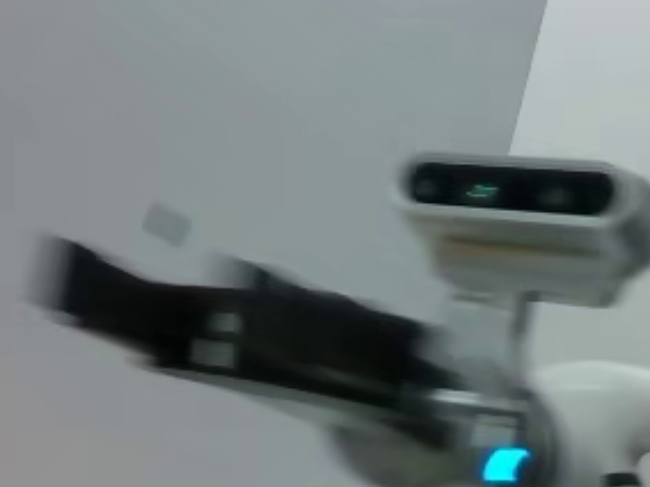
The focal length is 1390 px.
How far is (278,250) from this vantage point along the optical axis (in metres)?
0.89

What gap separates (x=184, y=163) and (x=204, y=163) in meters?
0.01

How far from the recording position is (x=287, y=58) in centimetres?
89.7

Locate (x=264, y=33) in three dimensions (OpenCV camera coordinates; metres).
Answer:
(-0.039, -0.136, 0.899)

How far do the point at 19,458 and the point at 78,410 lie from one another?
0.168 ft

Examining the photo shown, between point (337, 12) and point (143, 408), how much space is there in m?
0.28

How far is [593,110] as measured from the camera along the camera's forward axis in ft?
8.96

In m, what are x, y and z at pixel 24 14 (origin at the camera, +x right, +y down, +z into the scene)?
(-0.199, -0.152, 0.912)

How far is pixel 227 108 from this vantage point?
2.949 feet

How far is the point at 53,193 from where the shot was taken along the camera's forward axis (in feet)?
2.97

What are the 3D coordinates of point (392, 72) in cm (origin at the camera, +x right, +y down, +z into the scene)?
(4.3, -10.9, 89.2)

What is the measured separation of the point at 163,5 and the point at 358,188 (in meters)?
0.17

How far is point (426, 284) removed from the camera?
88.6 centimetres

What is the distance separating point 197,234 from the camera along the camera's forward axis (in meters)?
0.90

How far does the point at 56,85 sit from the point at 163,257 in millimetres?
135

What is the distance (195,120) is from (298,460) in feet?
0.75

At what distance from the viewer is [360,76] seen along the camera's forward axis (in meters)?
0.89

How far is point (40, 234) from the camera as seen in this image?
0.91 meters
